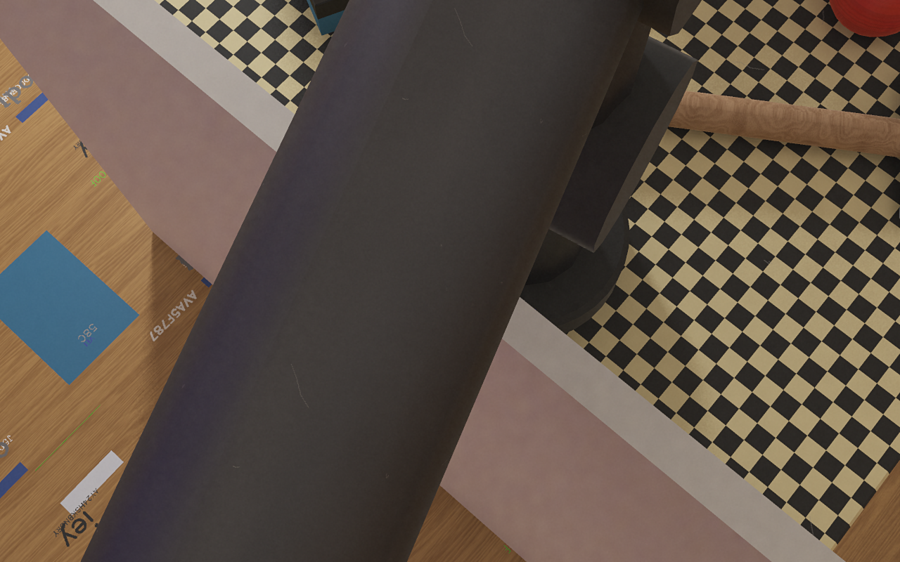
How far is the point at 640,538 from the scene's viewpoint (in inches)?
23.34

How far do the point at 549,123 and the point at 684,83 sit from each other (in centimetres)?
23.0

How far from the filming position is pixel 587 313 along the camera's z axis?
0.636 m

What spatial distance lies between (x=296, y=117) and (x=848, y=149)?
514mm

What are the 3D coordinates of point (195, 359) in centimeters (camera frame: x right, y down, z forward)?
(-6.3, 1.9, 25.7)

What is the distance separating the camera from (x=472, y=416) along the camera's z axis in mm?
681

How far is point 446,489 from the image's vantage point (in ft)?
4.032

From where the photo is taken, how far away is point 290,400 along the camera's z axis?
24.2cm

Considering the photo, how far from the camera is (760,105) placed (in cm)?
68.1

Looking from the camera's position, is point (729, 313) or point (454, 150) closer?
point (454, 150)

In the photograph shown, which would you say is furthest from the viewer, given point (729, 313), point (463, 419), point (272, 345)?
point (729, 313)

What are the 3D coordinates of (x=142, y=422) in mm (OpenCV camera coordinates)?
(-379, 175, 1275)

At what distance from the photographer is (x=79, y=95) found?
0.829 meters

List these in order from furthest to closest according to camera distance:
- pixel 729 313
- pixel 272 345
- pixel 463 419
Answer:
pixel 729 313 > pixel 463 419 > pixel 272 345

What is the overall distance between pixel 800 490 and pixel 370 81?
0.468 meters

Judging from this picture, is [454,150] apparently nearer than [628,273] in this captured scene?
Yes

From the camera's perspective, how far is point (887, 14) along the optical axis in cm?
68.0

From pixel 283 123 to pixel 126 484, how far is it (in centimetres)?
26.9

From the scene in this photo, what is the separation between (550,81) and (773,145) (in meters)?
0.476

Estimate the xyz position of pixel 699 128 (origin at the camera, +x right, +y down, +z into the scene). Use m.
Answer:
(0.167, -0.101, 0.689)

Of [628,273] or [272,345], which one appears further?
[628,273]

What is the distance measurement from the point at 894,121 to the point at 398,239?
53.2cm

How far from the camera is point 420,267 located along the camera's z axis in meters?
0.250
